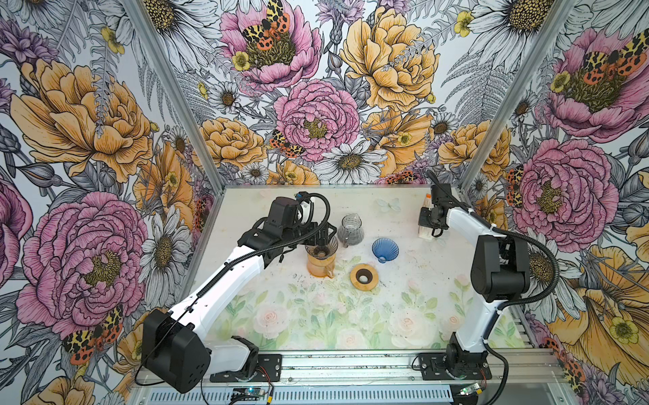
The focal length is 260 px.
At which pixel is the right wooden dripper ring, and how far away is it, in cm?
(364, 287), 89.2 cm
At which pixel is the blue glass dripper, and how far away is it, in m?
(384, 249), 0.975 m
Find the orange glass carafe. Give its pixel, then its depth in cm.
(316, 267), 89.4 cm
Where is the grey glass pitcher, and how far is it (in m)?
(354, 234), 0.989 m
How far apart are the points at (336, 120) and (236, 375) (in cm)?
90.7
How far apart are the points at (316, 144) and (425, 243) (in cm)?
61.2
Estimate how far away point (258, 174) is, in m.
1.23
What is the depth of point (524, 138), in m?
0.90
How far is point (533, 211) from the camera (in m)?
0.86
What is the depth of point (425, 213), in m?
0.93
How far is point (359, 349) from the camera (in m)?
0.81
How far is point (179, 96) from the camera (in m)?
0.91
